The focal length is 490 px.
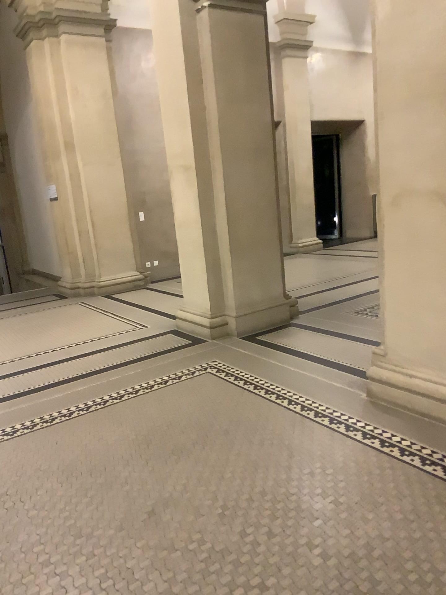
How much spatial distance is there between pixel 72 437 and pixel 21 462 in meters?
0.33

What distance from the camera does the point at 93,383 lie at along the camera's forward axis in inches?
155

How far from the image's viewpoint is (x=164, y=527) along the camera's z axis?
214 centimetres

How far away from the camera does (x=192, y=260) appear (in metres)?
5.00

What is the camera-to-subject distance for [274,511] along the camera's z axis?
7.15 ft

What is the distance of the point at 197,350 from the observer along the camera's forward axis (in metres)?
4.53

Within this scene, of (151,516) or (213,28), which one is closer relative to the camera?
(151,516)

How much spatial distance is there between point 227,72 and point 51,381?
3.17 metres

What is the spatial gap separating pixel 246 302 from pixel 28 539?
3179 millimetres

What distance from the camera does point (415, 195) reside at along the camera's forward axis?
2.77 metres

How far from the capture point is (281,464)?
2.54 metres

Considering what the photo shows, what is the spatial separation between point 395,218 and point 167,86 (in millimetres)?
2963

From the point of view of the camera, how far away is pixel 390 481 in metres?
2.32

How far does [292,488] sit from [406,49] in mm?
2357

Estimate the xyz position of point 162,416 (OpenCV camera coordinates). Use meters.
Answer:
(-0.39, 0.82, 3.24)

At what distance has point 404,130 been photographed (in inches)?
108

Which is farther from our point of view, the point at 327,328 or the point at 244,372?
the point at 327,328

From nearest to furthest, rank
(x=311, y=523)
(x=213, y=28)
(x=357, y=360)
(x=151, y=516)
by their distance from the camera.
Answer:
(x=311, y=523)
(x=151, y=516)
(x=357, y=360)
(x=213, y=28)

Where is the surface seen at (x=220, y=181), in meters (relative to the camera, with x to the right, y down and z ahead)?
(-0.01, -1.03, 4.64)

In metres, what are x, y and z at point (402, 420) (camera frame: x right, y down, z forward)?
(1.05, 0.76, 2.88)

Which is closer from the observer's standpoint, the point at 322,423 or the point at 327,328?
the point at 322,423

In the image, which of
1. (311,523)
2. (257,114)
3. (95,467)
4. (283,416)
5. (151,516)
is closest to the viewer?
(311,523)

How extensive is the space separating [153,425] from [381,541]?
159 cm
